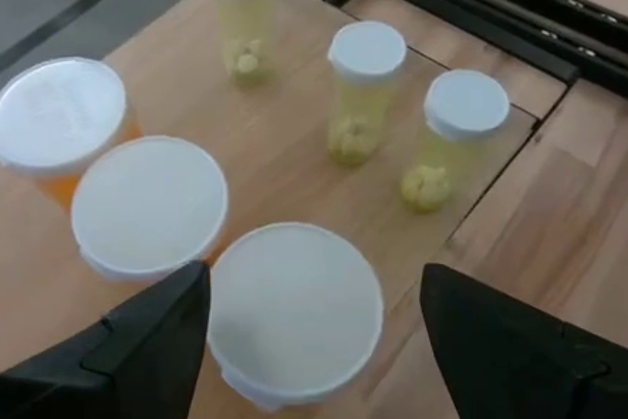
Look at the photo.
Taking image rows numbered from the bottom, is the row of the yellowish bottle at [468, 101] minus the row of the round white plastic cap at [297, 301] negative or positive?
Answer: Positive.
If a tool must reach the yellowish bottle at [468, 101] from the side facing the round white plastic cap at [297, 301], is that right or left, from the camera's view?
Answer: Left.
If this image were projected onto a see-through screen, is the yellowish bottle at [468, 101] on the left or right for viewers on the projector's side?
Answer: Right.
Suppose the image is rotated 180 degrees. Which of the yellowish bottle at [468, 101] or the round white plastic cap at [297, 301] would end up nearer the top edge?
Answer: The round white plastic cap.
